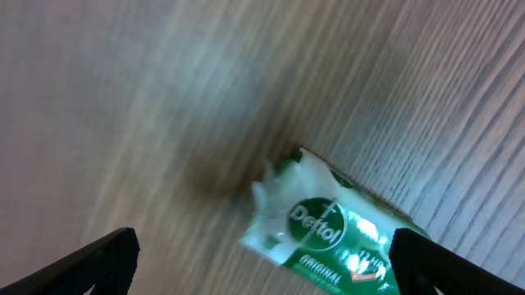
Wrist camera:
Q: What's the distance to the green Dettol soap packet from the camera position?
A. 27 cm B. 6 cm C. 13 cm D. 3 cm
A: C
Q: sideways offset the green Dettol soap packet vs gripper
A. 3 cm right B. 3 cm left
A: A
